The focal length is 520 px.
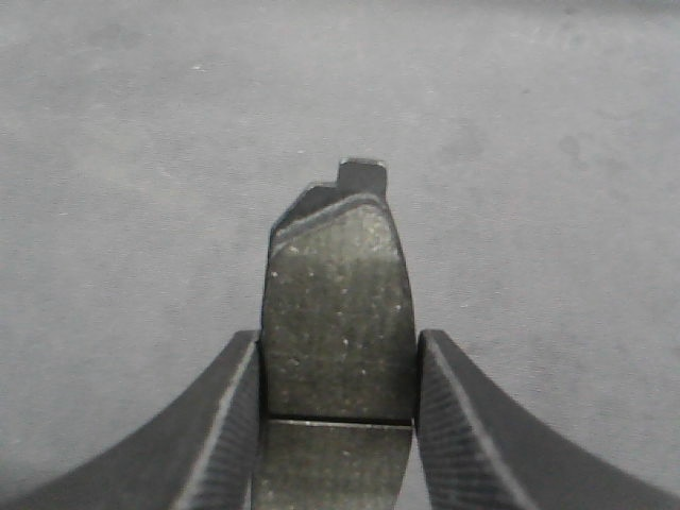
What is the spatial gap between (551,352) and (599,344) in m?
0.04

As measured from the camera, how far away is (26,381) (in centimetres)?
42.9

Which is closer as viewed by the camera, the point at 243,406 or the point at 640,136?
the point at 243,406

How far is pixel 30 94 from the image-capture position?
0.59 m

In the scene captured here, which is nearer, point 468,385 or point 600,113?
point 468,385

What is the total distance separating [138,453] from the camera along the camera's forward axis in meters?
0.07

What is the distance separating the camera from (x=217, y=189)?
0.52m

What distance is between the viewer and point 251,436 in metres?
0.10

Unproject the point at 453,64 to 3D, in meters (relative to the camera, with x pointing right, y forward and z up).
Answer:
(0.128, 0.595, 0.196)

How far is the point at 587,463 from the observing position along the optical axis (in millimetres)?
69

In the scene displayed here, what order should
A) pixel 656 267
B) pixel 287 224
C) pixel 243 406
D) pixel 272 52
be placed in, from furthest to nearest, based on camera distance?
pixel 272 52 > pixel 656 267 > pixel 287 224 > pixel 243 406

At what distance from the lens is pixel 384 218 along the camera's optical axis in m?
0.12

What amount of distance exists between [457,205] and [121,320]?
318 mm

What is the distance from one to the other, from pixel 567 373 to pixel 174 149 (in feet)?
1.39

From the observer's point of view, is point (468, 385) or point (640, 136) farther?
point (640, 136)

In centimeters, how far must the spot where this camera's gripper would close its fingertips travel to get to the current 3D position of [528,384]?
33.8

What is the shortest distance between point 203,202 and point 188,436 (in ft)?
1.49

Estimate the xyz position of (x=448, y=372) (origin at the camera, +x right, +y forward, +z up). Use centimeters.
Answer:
(2.1, 9.9, -2.5)

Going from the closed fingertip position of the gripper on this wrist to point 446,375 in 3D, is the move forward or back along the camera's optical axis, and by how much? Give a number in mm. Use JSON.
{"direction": "back", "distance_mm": 21}

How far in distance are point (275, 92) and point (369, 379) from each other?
51.0cm

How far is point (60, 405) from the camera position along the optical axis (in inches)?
16.51

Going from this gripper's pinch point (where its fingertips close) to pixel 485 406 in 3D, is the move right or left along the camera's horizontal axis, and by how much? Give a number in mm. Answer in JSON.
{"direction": "right", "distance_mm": 23}

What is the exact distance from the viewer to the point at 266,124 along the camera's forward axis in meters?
0.56

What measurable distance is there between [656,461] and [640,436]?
0.02m

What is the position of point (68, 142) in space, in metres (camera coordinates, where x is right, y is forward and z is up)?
(-0.285, 0.556, 0.100)

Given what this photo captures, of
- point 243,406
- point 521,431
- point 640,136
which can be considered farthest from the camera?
point 640,136

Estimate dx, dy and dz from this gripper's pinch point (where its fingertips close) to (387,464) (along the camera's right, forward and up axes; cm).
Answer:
(1.1, 0.2, -2.3)
